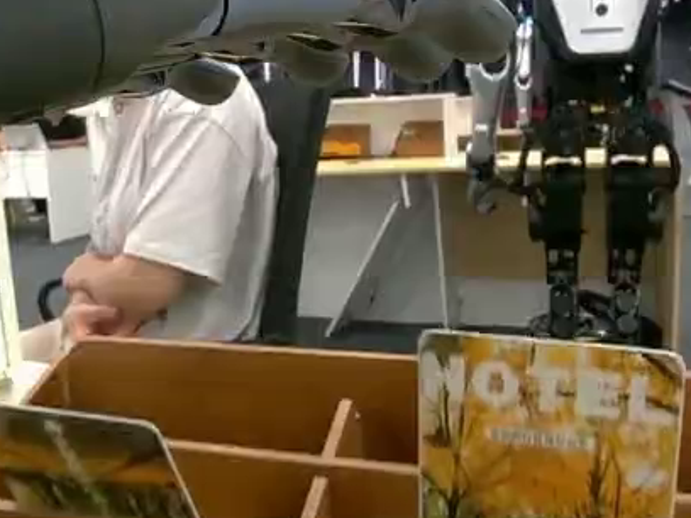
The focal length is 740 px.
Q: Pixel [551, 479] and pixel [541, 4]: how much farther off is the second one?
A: 1.79 metres.
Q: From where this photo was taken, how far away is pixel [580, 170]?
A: 2.07 metres.
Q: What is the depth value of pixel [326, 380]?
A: 0.21 metres.
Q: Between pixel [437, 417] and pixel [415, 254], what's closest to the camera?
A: Pixel [437, 417].
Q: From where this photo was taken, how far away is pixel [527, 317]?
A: 3.02 metres.
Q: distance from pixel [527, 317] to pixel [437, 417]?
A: 2.95 metres.
